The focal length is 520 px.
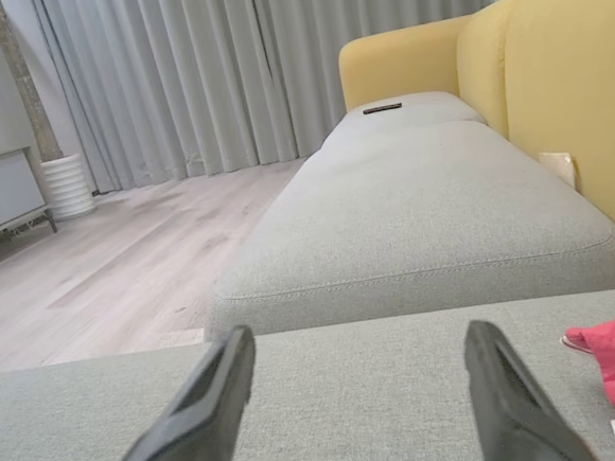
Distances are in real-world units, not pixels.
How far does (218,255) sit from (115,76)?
249.2 centimetres

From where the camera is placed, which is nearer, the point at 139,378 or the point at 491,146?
the point at 139,378

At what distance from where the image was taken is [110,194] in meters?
4.15

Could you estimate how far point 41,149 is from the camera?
11.132 feet

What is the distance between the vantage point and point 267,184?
10.412 feet

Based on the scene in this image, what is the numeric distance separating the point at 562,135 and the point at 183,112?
131.61 inches

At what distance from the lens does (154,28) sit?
381.2 centimetres

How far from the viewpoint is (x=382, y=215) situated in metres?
0.75

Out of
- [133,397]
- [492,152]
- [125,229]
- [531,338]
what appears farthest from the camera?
[125,229]

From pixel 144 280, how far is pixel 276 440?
5.658 ft

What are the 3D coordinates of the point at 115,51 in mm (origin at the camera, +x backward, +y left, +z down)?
(-3908, 1320, -1223)

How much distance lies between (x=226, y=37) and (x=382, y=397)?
12.299ft

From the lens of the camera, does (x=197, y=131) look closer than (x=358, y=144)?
No

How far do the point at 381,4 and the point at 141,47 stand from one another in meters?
1.66

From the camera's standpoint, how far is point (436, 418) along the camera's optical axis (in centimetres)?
27.8

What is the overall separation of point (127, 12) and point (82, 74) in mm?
563

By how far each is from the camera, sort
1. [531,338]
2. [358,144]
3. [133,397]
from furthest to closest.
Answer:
1. [358,144]
2. [133,397]
3. [531,338]

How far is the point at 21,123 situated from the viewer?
11.627ft

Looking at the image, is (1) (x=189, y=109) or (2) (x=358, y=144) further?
(1) (x=189, y=109)

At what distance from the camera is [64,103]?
13.362ft

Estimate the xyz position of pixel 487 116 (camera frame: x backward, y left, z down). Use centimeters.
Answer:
(-174.2, -59.4, -37.7)

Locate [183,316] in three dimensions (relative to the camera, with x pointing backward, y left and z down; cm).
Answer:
(-152.0, 35.4, 24.9)

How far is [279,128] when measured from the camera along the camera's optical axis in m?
3.87
